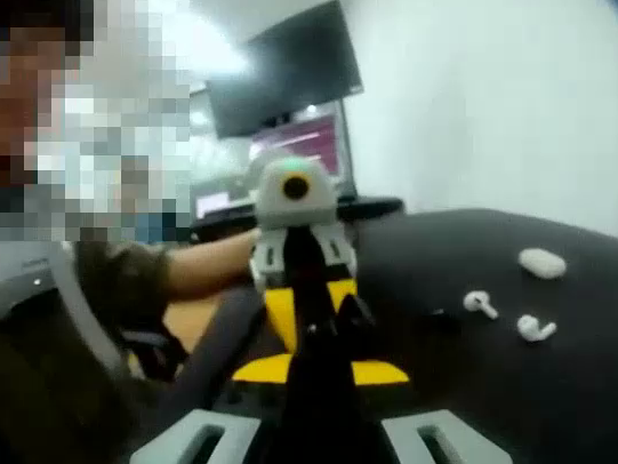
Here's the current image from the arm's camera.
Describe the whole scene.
A white, black and yellow device stands in the middle of a dark surface, with two white earbuds and a small white rounded object to its right. Screens stand behind it against a pale wall, and someone's arm reaches in from the left. The upper left corner is pixelated, and pale gripper jaws show at the bottom edge.
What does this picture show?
It shows a blurry view from a gripper camera over a dark surface, with a white, black and yellow device in the middle and white earbuds on the right.
From this vantage point, how far off is the surface at x=372, y=143? Use millimeters. Just the number.
1638
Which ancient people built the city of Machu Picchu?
The Inca built Machu Picchu.
Guess how far the surface at x=248, y=90 is from the lens. Use millimeters. Just the number.
798
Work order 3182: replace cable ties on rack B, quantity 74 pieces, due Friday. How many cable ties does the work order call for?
74 pieces
